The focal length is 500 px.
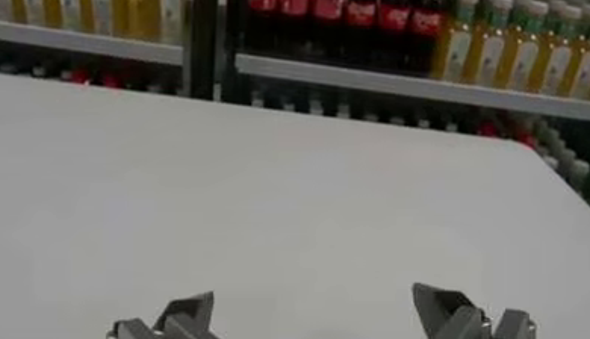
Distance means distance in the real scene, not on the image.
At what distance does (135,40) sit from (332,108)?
1.706ft

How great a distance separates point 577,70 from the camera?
1099mm

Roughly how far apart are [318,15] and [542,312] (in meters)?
0.85

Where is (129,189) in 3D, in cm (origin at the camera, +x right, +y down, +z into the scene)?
(-14.2, 1.8, 43.1)

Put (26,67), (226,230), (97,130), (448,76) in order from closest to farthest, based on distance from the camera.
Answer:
1. (226,230)
2. (97,130)
3. (448,76)
4. (26,67)

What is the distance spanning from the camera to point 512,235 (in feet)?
1.47

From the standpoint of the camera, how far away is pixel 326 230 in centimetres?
41.5

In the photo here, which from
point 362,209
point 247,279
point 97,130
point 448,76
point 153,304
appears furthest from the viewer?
point 448,76

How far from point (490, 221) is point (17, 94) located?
0.53 metres

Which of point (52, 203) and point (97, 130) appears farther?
point (97, 130)

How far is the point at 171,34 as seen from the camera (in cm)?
110.2

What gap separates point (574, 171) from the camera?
3.898ft

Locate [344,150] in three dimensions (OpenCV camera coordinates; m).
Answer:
(0.054, -0.020, 0.557)

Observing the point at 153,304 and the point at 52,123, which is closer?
the point at 153,304

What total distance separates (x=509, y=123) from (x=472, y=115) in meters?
0.10

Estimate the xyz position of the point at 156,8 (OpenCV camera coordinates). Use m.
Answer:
(-0.297, -0.344, 1.095)

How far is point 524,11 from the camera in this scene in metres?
1.07

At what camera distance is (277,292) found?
0.34 metres

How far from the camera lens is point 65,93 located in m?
0.59

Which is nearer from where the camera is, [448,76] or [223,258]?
[223,258]

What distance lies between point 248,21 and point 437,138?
609mm

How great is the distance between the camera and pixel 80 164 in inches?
17.98

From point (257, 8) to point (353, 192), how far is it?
711 mm
